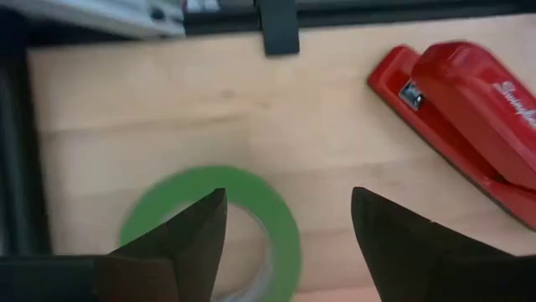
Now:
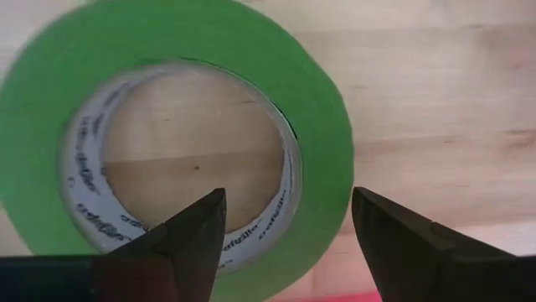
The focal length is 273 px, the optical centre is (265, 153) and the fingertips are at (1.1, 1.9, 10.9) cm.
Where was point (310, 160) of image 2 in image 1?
[276, 243]
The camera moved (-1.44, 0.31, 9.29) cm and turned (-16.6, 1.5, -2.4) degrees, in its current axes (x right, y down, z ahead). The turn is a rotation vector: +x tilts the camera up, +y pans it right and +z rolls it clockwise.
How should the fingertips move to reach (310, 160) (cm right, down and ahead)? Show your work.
Same point in image 1: (276, 243)
Lens distortion: small
With the camera's turn undone = (276, 243) rotated by (16.6, -1.5, 2.4) degrees = (266, 161)
Disparity in x = 266 - 310 = -44 px
Pixels from centre = 266 - 265 = 1 px
Depth = (focal length × move right - pixels from centre × move ahead) / disparity = (273 × (-1.44) - 1 × 9.29) / (-44) = (-393.12 - 9.29) / (-44) = -402.41 / (-44) = 9.1 cm
Right of the camera = (x - centre x) × depth / focal length = (310 - 265) × 9.1 / 273 = 1.5 cm
Down from the camera = (y - centre y) × depth / focal length = (160 - 153) × 9.1 / 273 = 0.2 cm
Offset = (right, down, depth) - fingertips = (1.5, 0.2, 9.1) - (1.1, 1.9, 10.9) = (0.4, -1.7, -1.8) cm
Between the fingers? no
